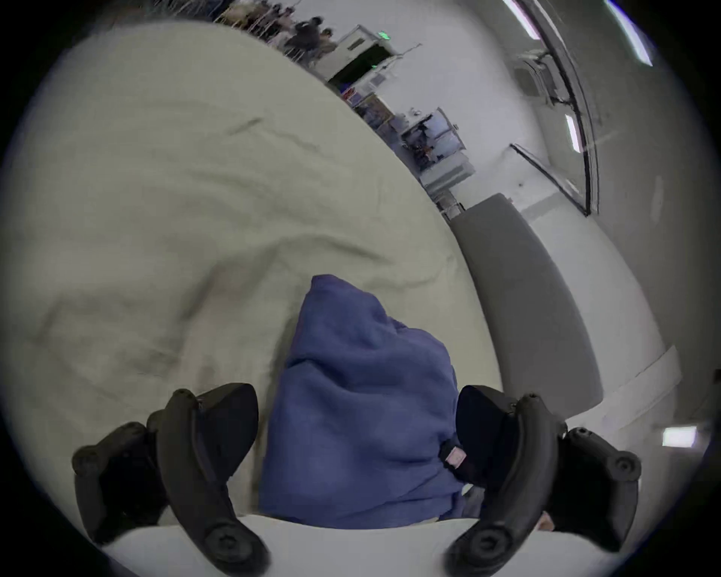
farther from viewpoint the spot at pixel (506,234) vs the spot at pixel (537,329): spot at pixel (506,234)
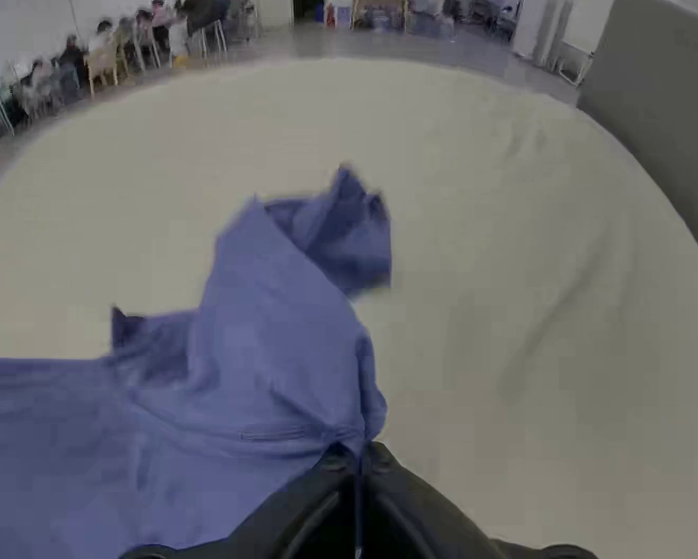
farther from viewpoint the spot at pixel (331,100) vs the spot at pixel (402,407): spot at pixel (331,100)
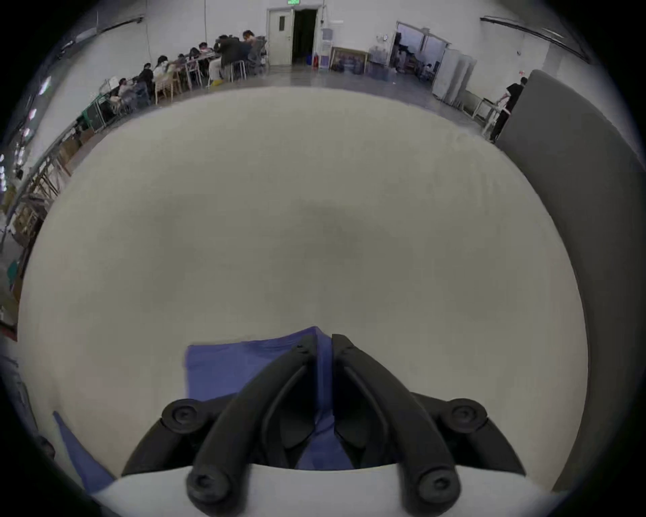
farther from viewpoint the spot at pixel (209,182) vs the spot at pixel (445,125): spot at pixel (445,125)
